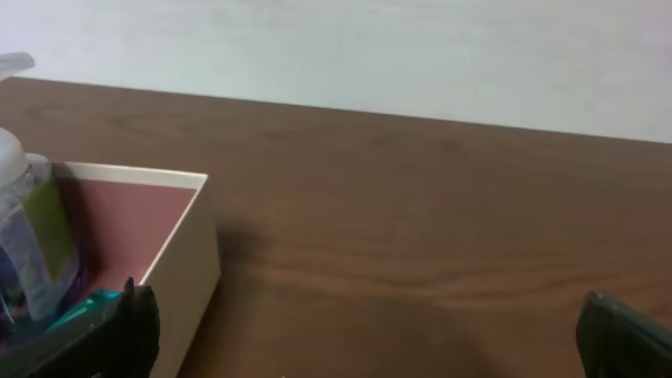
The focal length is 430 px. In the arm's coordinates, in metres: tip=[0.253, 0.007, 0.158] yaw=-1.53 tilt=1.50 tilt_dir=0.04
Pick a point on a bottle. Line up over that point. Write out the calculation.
Bottle: at (16, 267)
Where the gripper would land: below the picture
Gap right in the picture ≈ -0.191 m
Gap up in the picture ≈ 0.110 m
Picture right, in the arm's axes = (cos(yaw), sin(yaw)) = (cos(-1.53), sin(-1.53)) = (0.041, -0.999)
Picture up, in the arm's axes = (-sin(yaw), cos(yaw)) = (0.999, 0.041)
Move = gap right × picture right + gap up × picture up = -0.191 × (0.041, -0.999) + 0.110 × (0.999, 0.041) = (0.102, 0.195) m
Target = tip + move = (0.253, 0.007) + (0.102, 0.195) = (0.355, 0.202) m
Length of the move = √(0.102² + 0.195²) = 0.220 m
Lined up already (within 0.02 m)? 0.220 ≥ 0.02, so no
